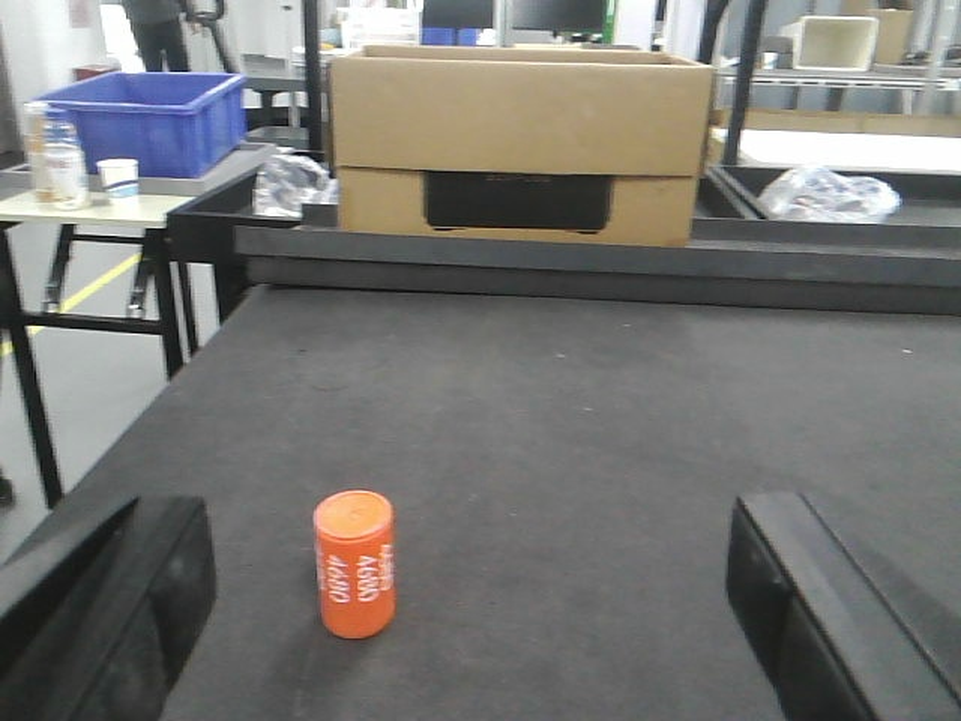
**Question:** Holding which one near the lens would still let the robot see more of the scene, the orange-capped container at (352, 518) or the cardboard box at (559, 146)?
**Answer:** the orange-capped container

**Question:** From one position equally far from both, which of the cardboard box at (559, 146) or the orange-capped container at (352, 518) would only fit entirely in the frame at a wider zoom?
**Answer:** the cardboard box

